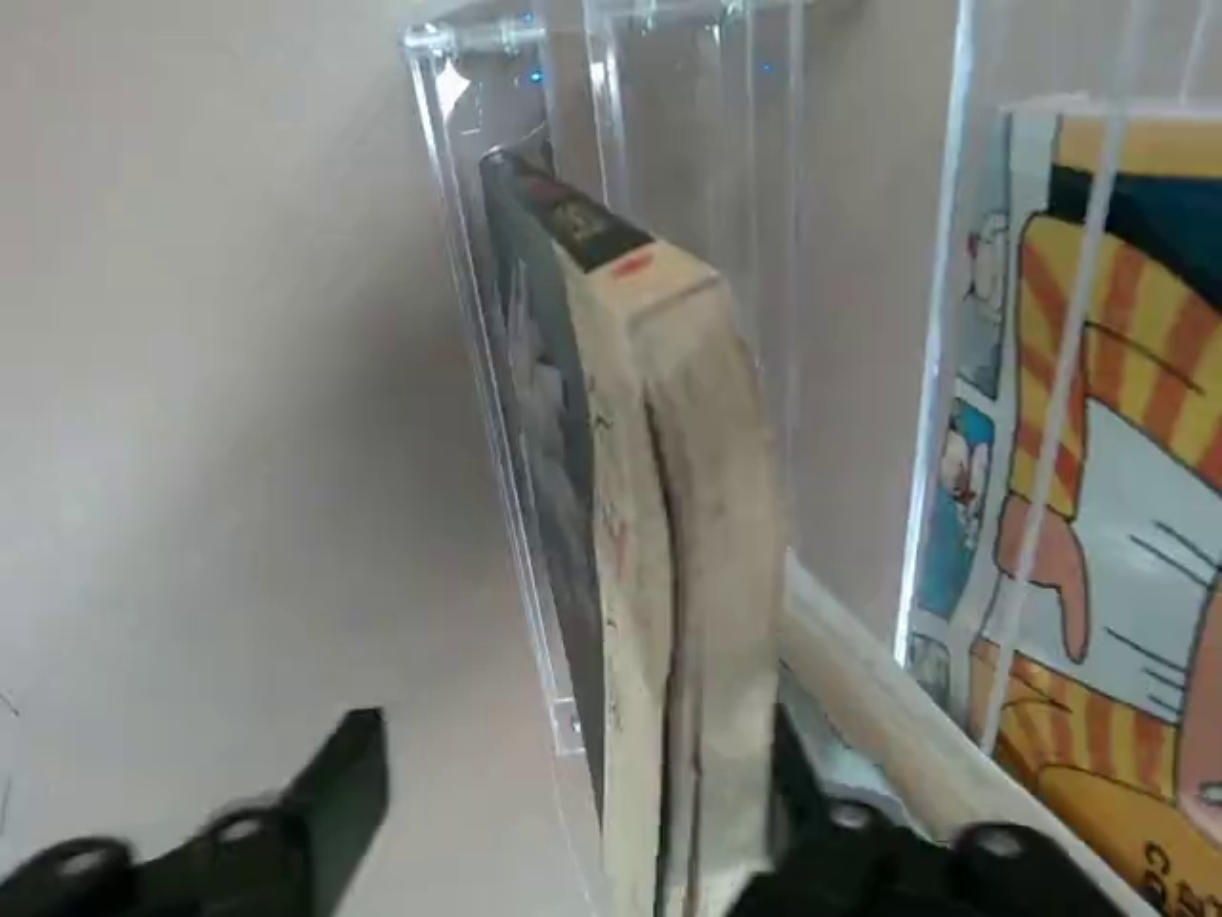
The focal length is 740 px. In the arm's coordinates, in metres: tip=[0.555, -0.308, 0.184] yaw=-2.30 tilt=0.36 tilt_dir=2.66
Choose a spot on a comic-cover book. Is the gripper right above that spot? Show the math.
Comic-cover book: pixel (1114, 696)
Going straight down, the gripper lands at: (568, 640)
Gap right in the image ~ 0.085 m
Gap up in the image ~ 0.033 m, ignoring height (the point only appears below the landing spot because of the viewpoint)
Image right, in the arm's axes = (cos(yaw), sin(yaw)) = (cos(-2.30), sin(-2.30)) = (-0.666, -0.746)
Image up, in the arm's axes = (-sin(yaw), cos(yaw)) = (0.746, -0.666)
Move = gap right * image right + gap up * image up = 0.085 * (-0.666, -0.746) + 0.033 * (0.746, -0.666) = (-0.032, -0.085) m
New position = tip + move = (0.555, -0.308) + (-0.032, -0.085) = (0.523, -0.393) m
Distance to move = sqrt((-0.032)**2 + (-0.085)**2) = 0.091 m
Lined up (within 0.02 m)? 0.091 >= 0.02, so no
